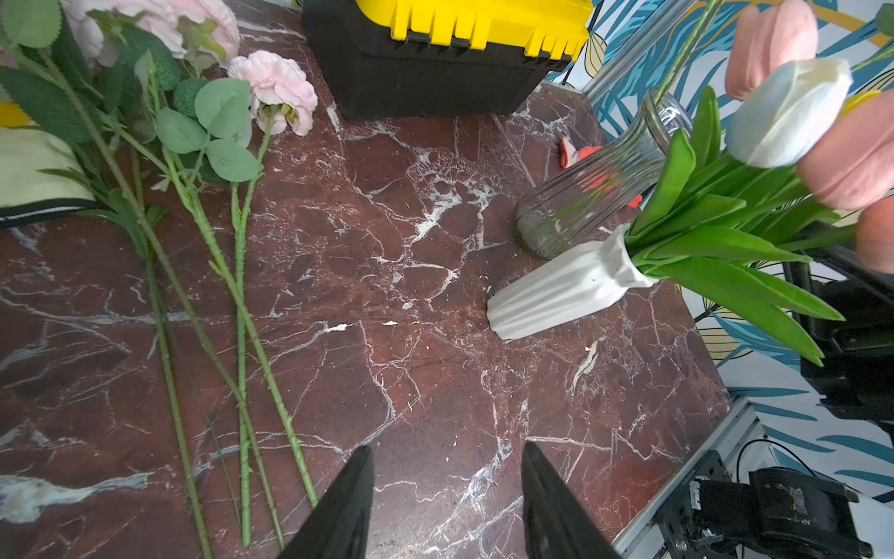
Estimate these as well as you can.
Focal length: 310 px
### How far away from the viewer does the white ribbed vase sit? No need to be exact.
28 cm

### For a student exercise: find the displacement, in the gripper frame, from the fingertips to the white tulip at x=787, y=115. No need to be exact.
Right: 15 cm, then up: 9 cm, then forward: 9 cm

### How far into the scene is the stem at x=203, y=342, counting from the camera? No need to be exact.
23 cm

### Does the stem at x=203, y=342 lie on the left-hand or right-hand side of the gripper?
Left

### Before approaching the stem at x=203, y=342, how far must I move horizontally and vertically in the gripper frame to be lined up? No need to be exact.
Left: 18 cm, then down: 5 cm

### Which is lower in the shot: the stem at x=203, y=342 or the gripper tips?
The gripper tips

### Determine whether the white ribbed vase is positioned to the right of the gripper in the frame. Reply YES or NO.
YES

